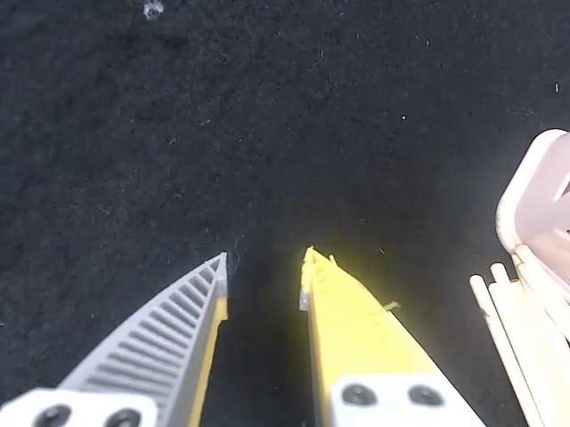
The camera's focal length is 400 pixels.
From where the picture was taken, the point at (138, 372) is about 82 mm away.
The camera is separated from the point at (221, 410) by 145 mm.
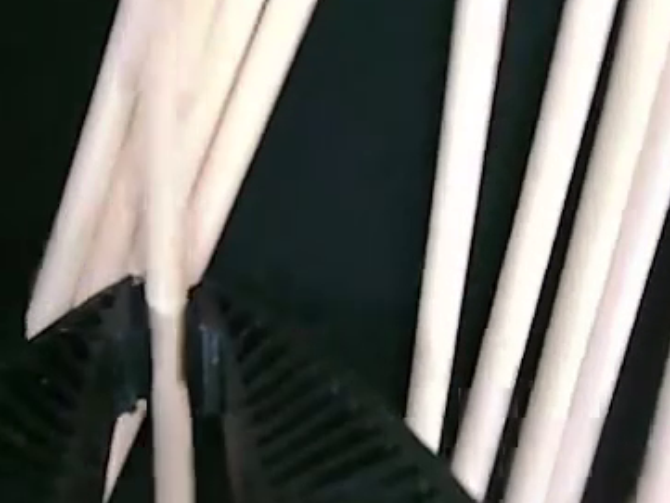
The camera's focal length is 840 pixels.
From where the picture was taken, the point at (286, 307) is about 134 mm away.
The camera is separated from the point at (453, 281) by 130 mm.
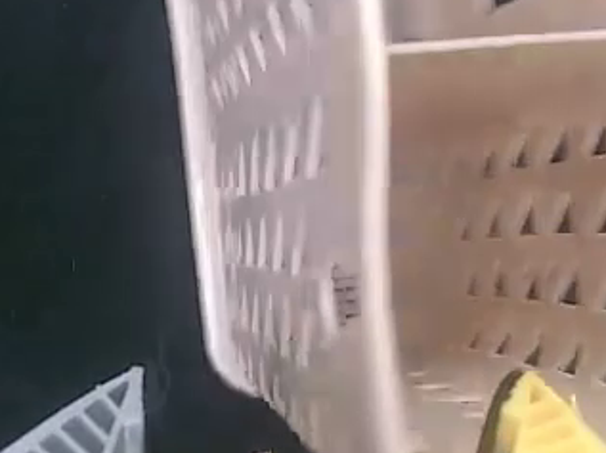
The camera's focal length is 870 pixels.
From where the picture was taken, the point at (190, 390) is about 243 mm away.
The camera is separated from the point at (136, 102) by 241 mm.
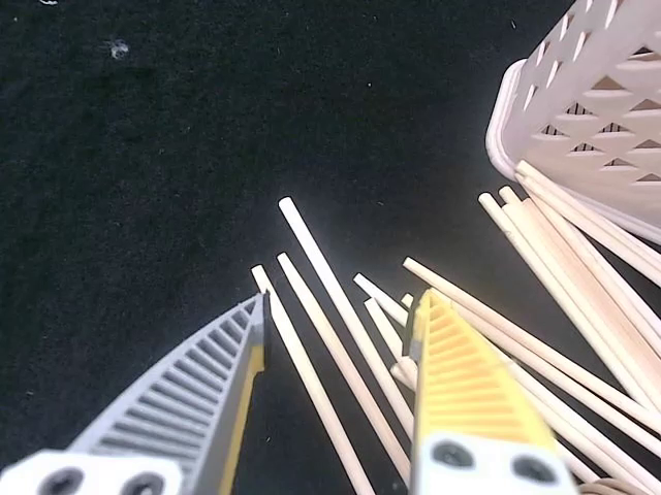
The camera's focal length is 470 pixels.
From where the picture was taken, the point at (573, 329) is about 201 mm away.
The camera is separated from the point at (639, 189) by 193 mm.
